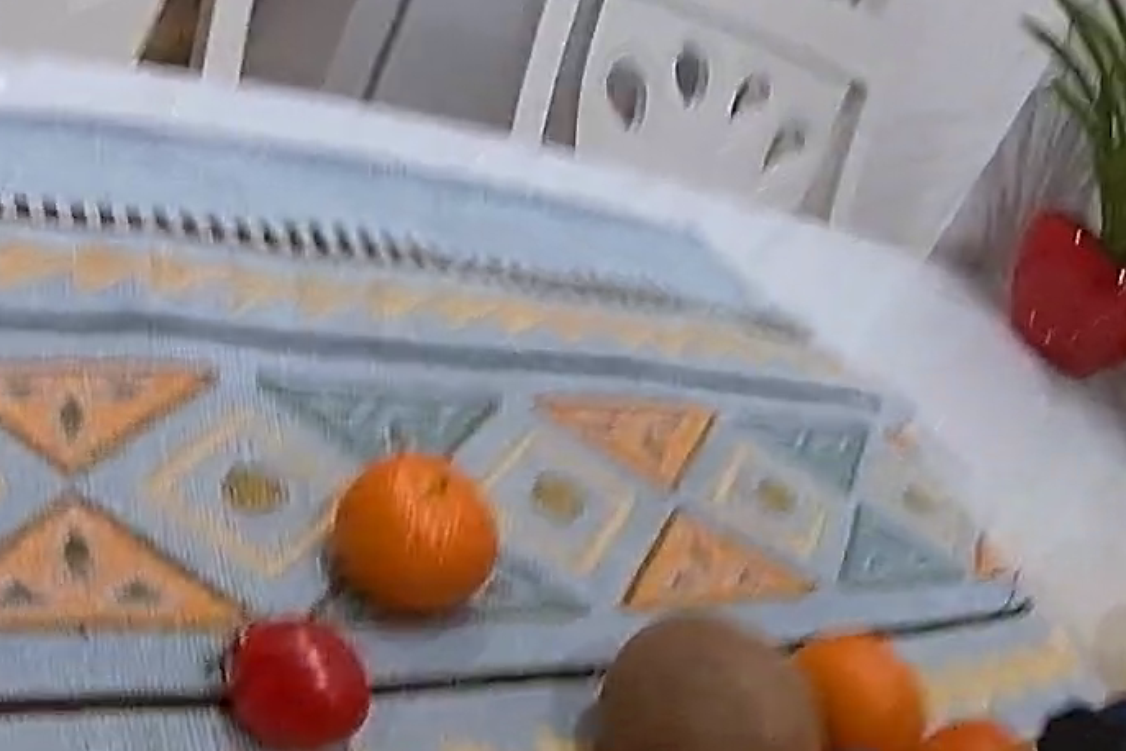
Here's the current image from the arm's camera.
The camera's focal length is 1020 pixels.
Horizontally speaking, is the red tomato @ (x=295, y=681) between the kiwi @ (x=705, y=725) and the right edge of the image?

no

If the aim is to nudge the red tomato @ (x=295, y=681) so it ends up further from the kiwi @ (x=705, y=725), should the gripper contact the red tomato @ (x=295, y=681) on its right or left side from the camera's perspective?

right

